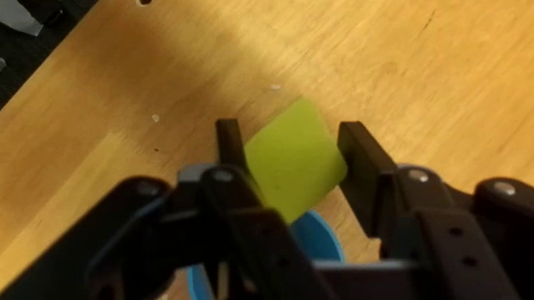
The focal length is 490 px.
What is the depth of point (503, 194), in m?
0.12
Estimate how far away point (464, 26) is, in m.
0.32
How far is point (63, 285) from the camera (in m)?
0.09
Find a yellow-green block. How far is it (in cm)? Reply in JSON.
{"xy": [297, 164], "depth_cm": 16.5}
